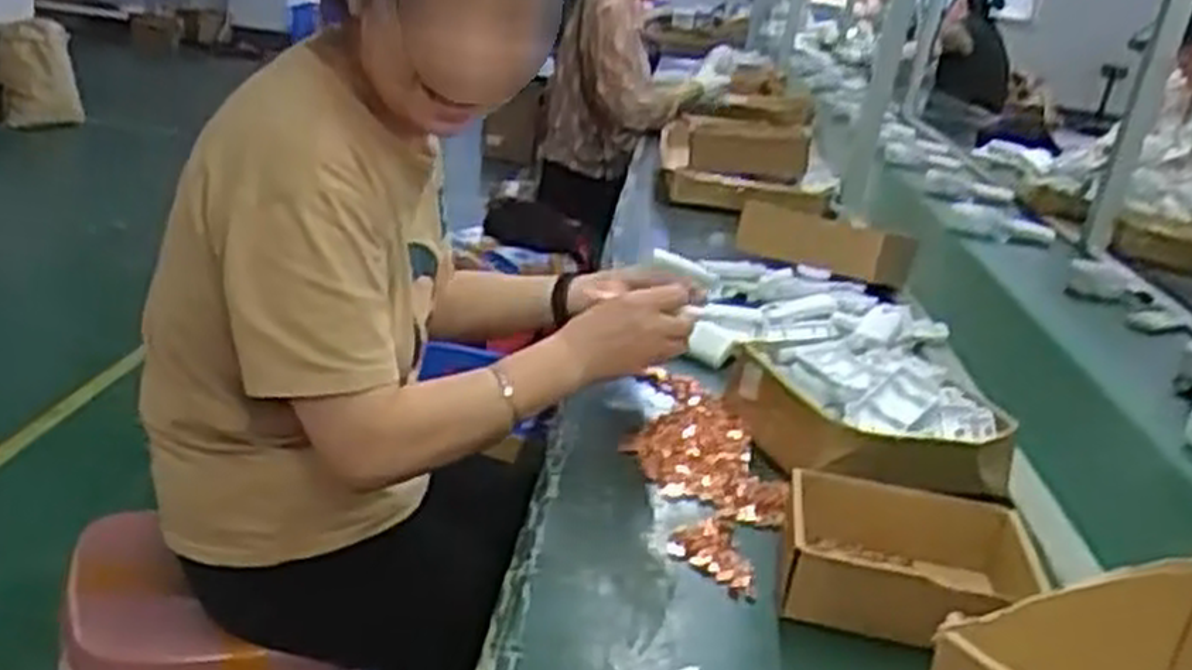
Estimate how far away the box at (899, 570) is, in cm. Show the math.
Edge pixels: (783, 538), (1051, 588)
Actual span ≈ 19.4 cm
Span in pixels = √((1051 - 783)² + (588 - 538)²) = 273 px
Focal length ≈ 1130 px
Depth = focal length · actual span / span in pixels = 1130 · 19.4 / 273 = 80.3 cm
